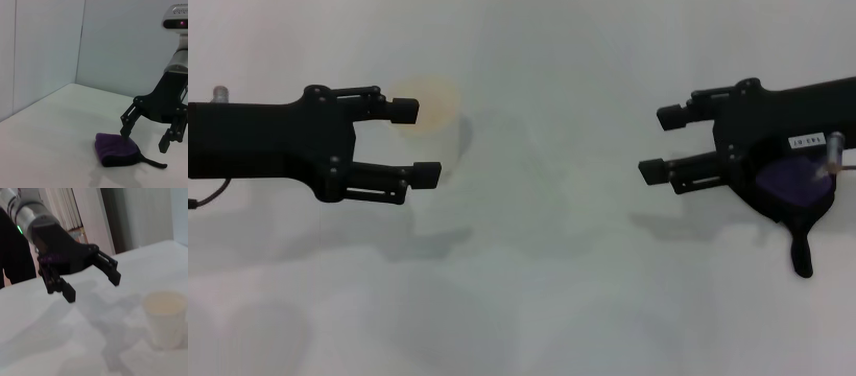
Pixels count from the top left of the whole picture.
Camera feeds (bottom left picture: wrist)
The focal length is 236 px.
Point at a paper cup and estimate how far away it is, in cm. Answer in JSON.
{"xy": [165, 318], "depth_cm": 36.3}
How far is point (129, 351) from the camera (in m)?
0.41
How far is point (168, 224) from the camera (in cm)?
114.8
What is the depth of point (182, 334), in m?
0.40
